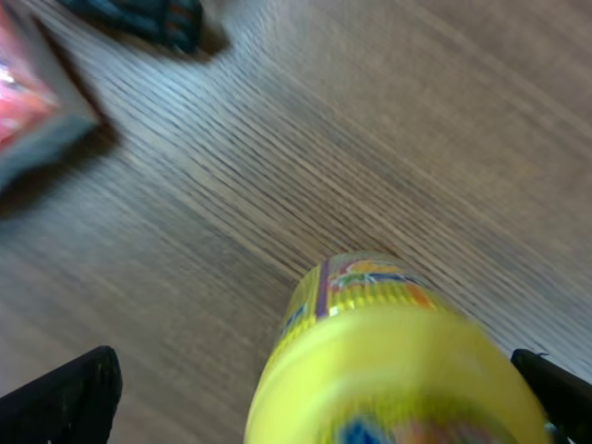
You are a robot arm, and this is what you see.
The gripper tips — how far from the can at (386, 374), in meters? 0.035
